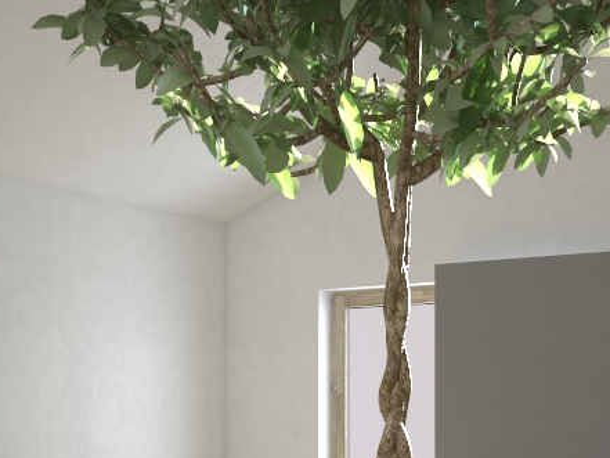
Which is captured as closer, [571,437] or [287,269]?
[571,437]

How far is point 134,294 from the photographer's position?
9899 mm

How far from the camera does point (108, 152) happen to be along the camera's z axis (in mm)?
9125

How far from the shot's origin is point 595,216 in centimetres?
884

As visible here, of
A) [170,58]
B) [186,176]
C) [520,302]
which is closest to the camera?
[170,58]

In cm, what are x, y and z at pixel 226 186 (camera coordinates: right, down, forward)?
(-62, -33, 1018)

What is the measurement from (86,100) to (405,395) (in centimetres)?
711

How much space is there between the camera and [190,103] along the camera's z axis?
1.59m

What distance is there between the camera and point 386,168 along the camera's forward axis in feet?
5.22

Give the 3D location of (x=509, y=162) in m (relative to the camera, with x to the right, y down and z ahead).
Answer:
(1.54, -0.51, 9.32)

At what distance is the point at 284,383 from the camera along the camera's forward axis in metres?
10.3

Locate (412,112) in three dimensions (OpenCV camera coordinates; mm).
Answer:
(129, -136, 1484)

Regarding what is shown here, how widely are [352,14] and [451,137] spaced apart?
18cm

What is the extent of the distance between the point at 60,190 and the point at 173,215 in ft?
3.94

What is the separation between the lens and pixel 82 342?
30.8 feet

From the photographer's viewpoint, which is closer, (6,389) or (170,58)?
(170,58)

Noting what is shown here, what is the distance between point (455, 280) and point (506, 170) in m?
0.94

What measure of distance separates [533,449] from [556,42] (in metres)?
7.32

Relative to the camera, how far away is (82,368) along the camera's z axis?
30.7ft

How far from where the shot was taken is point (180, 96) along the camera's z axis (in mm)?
1590

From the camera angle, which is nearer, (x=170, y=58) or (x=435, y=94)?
(x=435, y=94)

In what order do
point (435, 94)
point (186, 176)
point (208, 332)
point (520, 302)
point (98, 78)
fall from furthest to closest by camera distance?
point (208, 332), point (186, 176), point (520, 302), point (98, 78), point (435, 94)

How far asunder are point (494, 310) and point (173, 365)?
9.23 feet
